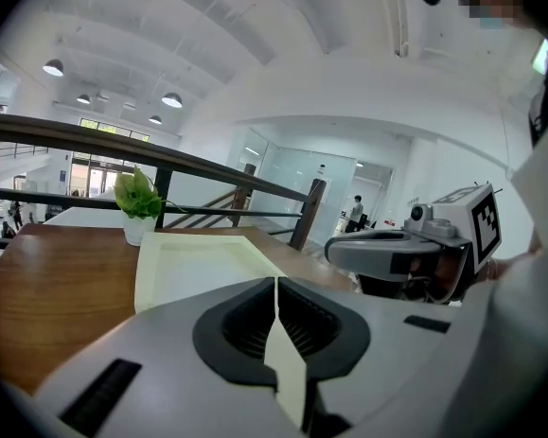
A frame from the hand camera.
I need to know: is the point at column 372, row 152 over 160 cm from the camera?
Yes
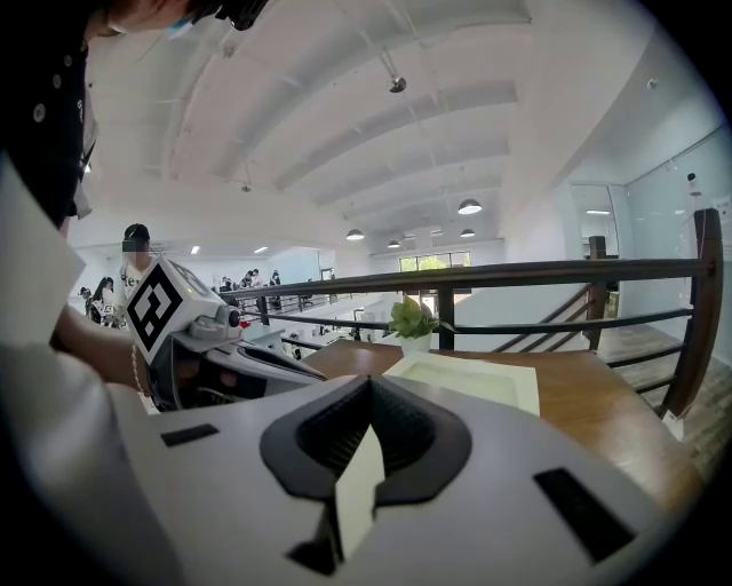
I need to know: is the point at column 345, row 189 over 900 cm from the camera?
No
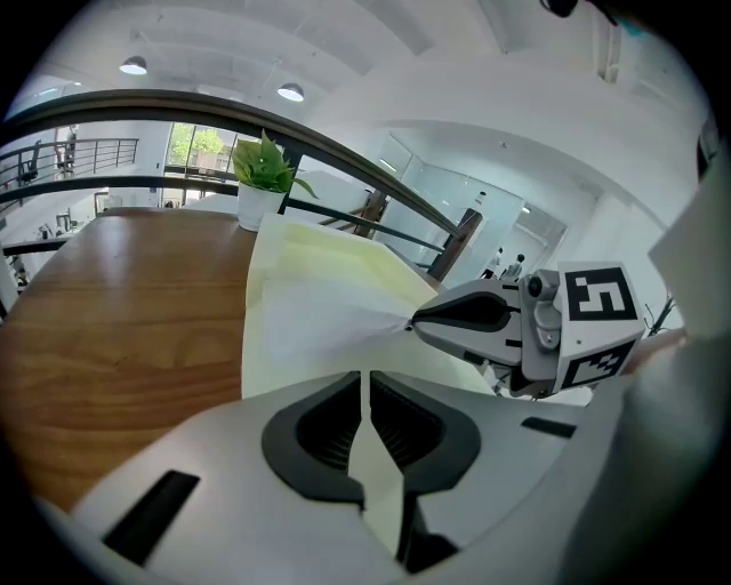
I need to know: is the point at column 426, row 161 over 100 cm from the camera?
Yes
